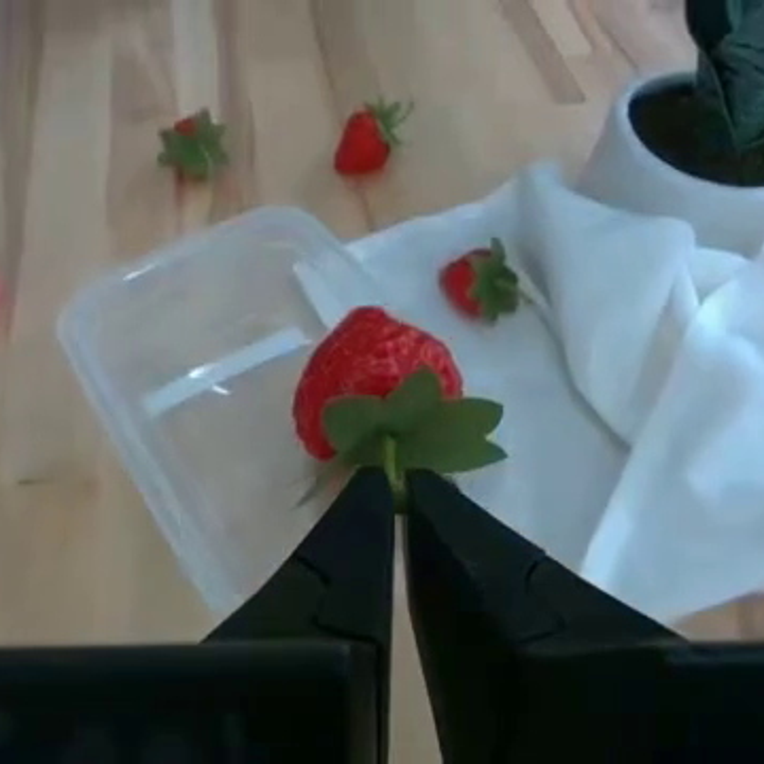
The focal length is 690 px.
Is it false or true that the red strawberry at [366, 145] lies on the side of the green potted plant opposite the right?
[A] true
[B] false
[A] true
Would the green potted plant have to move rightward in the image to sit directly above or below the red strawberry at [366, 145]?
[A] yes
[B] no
[B] no
